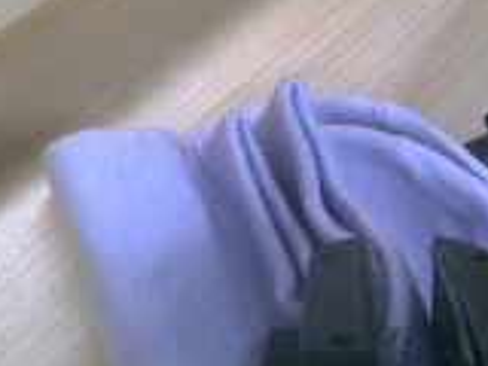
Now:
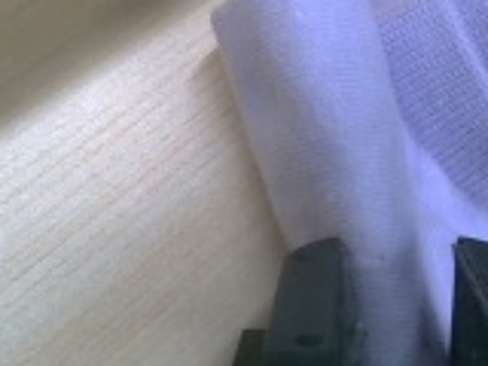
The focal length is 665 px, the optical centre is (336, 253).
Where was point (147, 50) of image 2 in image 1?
[30, 202]
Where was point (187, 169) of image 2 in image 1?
[75, 314]
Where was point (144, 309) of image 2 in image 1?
out of view
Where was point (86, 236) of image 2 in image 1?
out of view
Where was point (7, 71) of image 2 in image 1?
out of view
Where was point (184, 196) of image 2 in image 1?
[73, 342]
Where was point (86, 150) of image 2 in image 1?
out of view
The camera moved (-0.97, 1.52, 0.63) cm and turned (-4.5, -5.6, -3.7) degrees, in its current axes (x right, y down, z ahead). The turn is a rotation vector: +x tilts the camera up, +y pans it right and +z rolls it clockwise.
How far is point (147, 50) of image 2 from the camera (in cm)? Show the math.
Match in image 1: (30, 202)
Lens distortion: small
With the camera's turn undone = (30, 202) rotated by (4.5, 5.6, 3.7) degrees = (108, 135)
Parallax in y = 135 − 50 = 85 px
Pixels from centre = 135 − 253 = -118 px
Depth = (focal length × move down − pixels from centre × move ahead) / parallax = (665 × 1.52 − (-118) × 0.63) / 85 = (1010.8 − (-74.34)) / 85 = 1085.14 / 85 = 12.8 cm
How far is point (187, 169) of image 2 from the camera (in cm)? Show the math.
Match in image 1: (75, 314)
Lens distortion: small
With the camera's turn undone = (75, 314) rotated by (4.5, 5.6, 3.7) degrees = (147, 246)
Parallax in y = 246 − 169 = 77 px
Pixels from centre = 246 − 253 = -7 px
Depth = (focal length × move down − pixels from centre × move ahead) / parallax = (665 × 1.52 − (-7) × 0.63) / 77 = (1010.8 − (-4.41)) / 77 = 1015.21 / 77 = 13.2 cm
